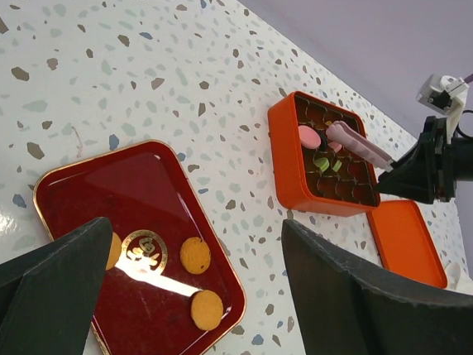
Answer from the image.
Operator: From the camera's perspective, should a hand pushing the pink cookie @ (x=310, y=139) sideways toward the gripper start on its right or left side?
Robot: right
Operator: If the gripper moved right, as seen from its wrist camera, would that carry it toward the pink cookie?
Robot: yes
